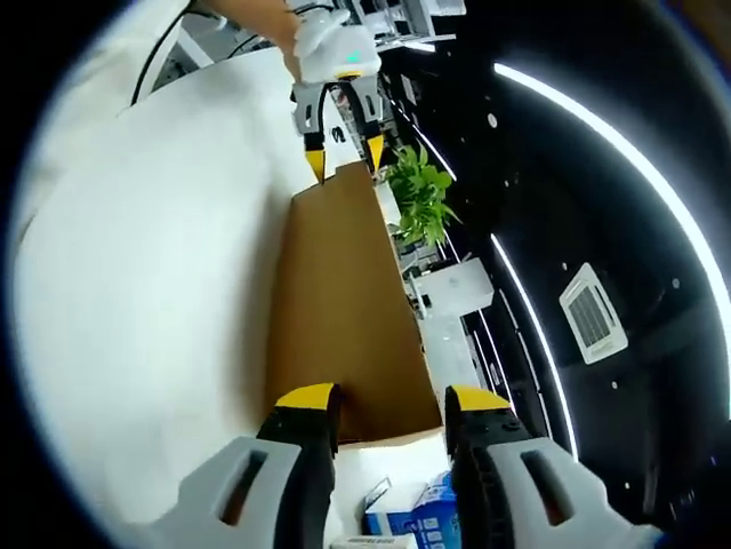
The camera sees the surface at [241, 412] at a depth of 11 centimeters.
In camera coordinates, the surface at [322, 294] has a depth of 17 centimeters.
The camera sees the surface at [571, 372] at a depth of 267 centimeters.
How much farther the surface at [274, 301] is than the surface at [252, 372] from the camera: 6 centimeters.
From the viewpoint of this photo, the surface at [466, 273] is 521 centimeters away.
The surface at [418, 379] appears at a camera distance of 11 centimeters.
